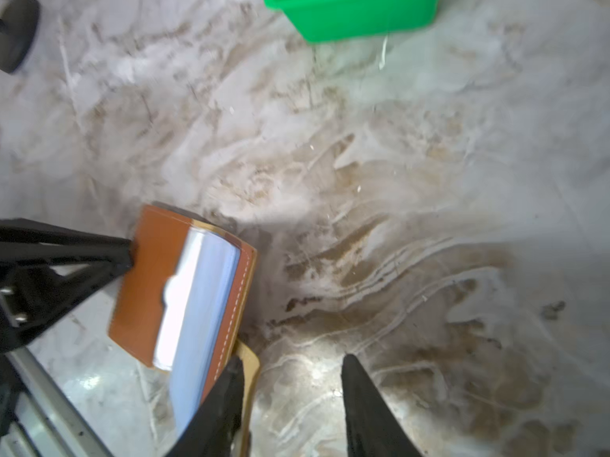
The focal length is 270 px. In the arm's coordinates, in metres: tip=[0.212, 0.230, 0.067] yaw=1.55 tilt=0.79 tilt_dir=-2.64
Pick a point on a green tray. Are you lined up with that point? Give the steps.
Green tray: pixel (360, 10)
Spot straight below the gripper: (340, 339)
Error right in the picture: about 0.024 m
Error up in the picture: about 0.159 m
Picture right, in the arm's axes = (cos(yaw), sin(yaw)) = (cos(1.55), sin(1.55)) = (0.021, 1.000)
Picture up, in the arm's axes = (-sin(yaw), cos(yaw)) = (-1.000, 0.021)
Move = error right * picture right + error up * picture up = 0.024 * (0.021, 1.000) + 0.159 * (-1.000, 0.021) = (-0.158, 0.027) m
Target = tip + move = (0.212, 0.230) + (-0.158, 0.027) = (0.054, 0.257) m
Length of the move = sqrt((-0.158)^2 + 0.027^2) = 0.160 m
Lined up (within 0.02 m)? 0.160 >= 0.02, so no
